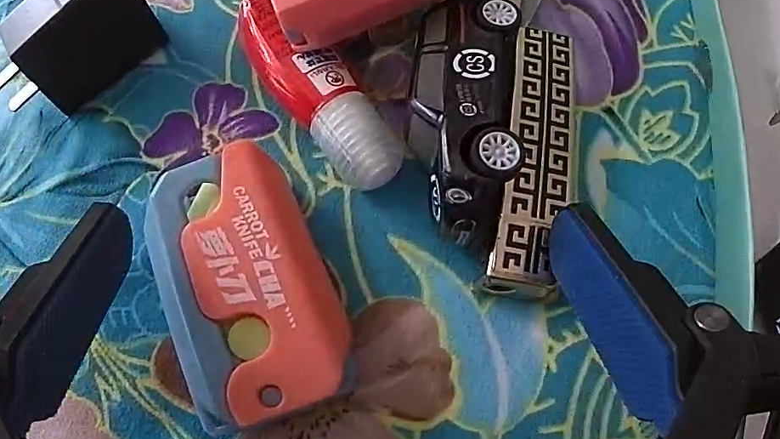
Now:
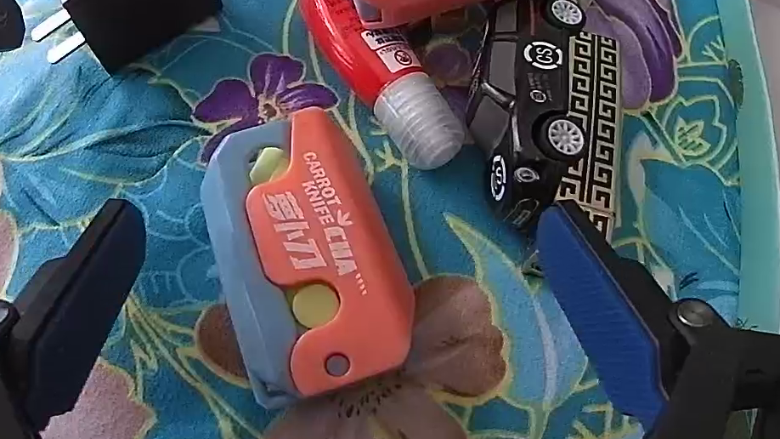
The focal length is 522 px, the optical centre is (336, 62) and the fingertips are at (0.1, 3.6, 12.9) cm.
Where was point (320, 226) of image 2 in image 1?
[249, 260]
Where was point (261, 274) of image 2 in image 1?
[197, 310]
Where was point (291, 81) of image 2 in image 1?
[234, 109]
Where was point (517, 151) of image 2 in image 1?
[447, 171]
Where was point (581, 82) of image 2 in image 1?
[531, 85]
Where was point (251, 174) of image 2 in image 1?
[188, 211]
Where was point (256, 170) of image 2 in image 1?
[194, 206]
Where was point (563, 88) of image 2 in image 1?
[502, 95]
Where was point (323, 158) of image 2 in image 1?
[252, 192]
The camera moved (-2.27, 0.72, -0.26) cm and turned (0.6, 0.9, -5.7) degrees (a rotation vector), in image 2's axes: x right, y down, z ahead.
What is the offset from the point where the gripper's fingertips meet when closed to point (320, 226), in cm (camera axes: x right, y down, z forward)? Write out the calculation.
Match in image 1: (249, 260)
Lens distortion: small
Without the rotation = (249, 260) rotated by (-0.6, -0.9, 5.7) degrees = (221, 257)
Shift in x = 221 - 320 = -99 px
Pixels from centre = 221 - 336 = -115 px
Depth = (focal length · move right - pixels from centre · move ahead) / shift = (522 · (-2.27) - (-115) · (-0.26)) / (-99) = (-1184.94 - 29.9) / (-99) = -1214.84 / (-99) = 12.3 cm
Right of the camera ≈ -0.4 cm
Down from the camera ≈ 4.0 cm
Offset = (right, down, depth) - fingertips = (-0.4, 4.0, 12.3) - (0.1, 3.6, 12.9) = (-0.5, 0.4, -0.6) cm
Between the fingers? yes
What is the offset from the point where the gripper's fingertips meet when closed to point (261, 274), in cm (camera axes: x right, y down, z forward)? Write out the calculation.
Match in image 1: (197, 310)
Lens distortion: too large to triangulate
Depth ≈ 11.0 cm
Right of the camera ≈ -1.7 cm
Down from the camera ≈ 4.8 cm
Offset = (right, down, depth) - fingertips = (-1.7, 4.8, 11.0) - (0.1, 3.6, 12.9) = (-1.8, 1.2, -1.9) cm
Between the fingers? yes
